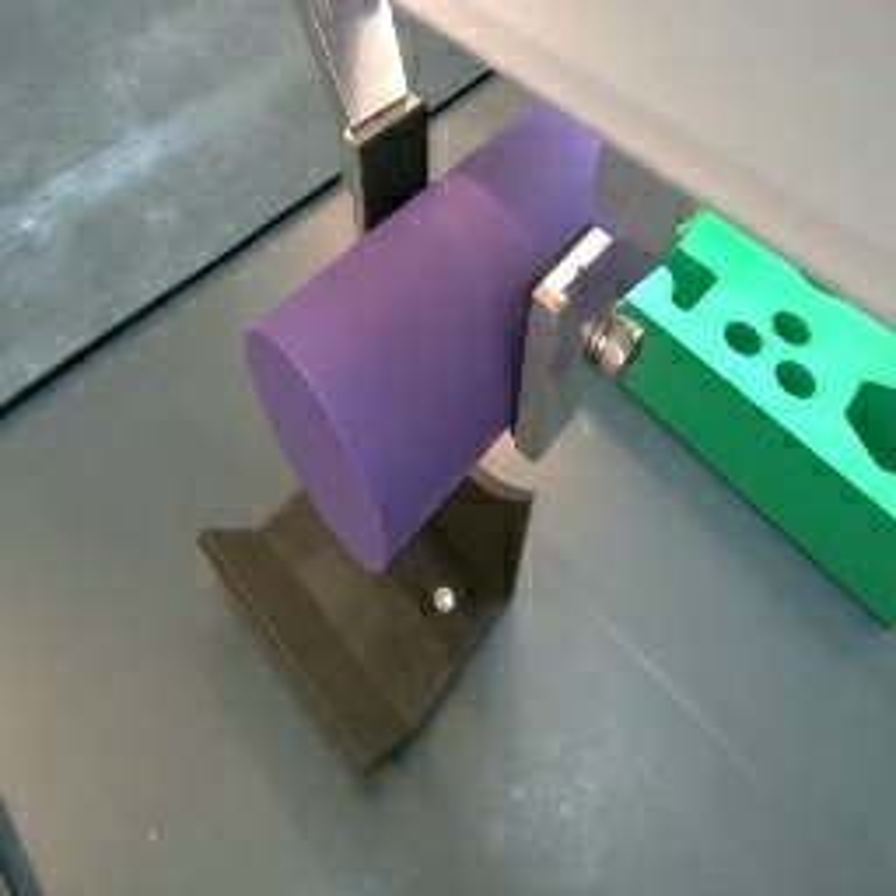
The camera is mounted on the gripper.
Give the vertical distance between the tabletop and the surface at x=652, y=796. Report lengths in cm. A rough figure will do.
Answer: 0 centimetres
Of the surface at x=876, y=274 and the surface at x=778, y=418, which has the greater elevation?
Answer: the surface at x=876, y=274
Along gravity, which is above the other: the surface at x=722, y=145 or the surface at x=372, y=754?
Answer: the surface at x=722, y=145
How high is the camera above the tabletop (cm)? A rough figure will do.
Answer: 27 centimetres
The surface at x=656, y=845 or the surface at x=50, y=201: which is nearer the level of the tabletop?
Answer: the surface at x=656, y=845
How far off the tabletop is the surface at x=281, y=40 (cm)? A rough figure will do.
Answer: 7 centimetres
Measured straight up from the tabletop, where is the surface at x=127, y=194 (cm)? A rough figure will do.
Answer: 4 centimetres
